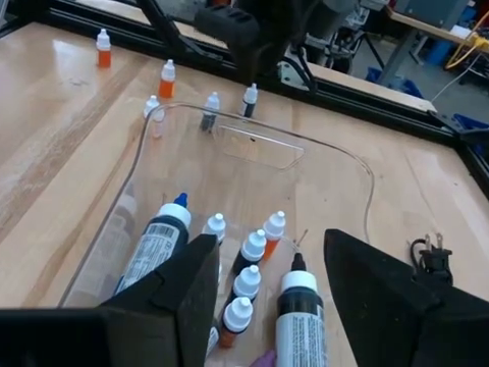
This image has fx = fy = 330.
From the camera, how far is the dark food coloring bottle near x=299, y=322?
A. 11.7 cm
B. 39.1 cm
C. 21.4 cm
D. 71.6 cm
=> C.
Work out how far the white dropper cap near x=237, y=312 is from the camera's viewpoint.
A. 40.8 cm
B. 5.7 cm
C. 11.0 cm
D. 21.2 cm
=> D.
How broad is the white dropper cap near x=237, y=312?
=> 1.8 cm
